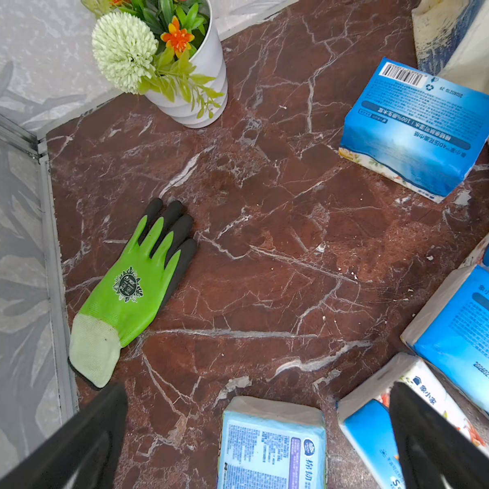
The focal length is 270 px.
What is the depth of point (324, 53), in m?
0.402
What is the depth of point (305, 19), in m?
0.422
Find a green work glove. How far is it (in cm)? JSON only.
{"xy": [122, 306], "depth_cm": 36.5}
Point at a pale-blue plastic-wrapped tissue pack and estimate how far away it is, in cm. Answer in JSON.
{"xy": [274, 439], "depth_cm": 25.5}
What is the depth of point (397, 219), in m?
0.332
